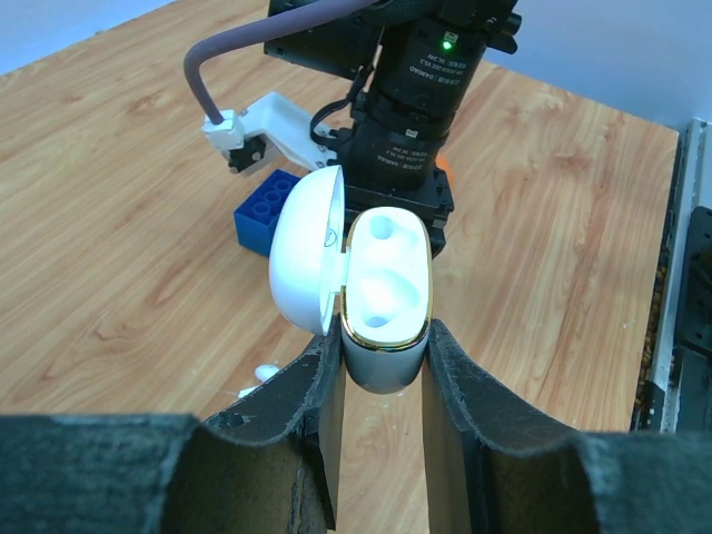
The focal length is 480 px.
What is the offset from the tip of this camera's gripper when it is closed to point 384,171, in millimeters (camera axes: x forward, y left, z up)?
(154, -9, 79)

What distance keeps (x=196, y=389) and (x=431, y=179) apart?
0.217 meters

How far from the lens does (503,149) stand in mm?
544

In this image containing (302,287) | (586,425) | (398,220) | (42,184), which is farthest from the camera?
(42,184)

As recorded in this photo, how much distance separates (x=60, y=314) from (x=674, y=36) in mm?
732

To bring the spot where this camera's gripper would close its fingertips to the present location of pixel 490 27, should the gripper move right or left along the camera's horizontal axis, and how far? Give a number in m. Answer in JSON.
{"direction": "right", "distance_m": 0.060}

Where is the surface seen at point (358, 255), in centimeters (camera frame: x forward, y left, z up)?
(12.7, -0.1, 0.3)

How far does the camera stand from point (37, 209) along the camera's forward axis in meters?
0.430

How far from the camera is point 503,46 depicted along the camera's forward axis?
0.865 feet

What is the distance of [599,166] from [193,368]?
1.575 feet

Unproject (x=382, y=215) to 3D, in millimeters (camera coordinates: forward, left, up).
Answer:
(139, -8, 15)

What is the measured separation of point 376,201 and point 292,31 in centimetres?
11.1

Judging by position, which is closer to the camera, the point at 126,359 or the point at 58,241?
the point at 126,359

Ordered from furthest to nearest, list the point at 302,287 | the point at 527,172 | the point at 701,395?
1. the point at 527,172
2. the point at 701,395
3. the point at 302,287

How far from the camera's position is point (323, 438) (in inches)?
3.17

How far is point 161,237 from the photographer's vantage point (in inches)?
16.59

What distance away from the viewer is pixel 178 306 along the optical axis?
1.241ft

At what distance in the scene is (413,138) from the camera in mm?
288

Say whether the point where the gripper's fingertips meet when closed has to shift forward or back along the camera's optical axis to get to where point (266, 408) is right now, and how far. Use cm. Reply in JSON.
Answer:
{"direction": "back", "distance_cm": 6.7}

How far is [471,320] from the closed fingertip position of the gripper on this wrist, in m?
0.256

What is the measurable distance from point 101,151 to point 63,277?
0.156m

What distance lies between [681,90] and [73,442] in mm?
781

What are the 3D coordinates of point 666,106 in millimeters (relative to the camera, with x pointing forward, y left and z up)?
(634, -432, 224)

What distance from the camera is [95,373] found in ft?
1.114

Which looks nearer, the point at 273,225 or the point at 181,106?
the point at 273,225

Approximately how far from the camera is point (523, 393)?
350 millimetres

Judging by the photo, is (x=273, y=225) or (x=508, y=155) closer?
(x=273, y=225)
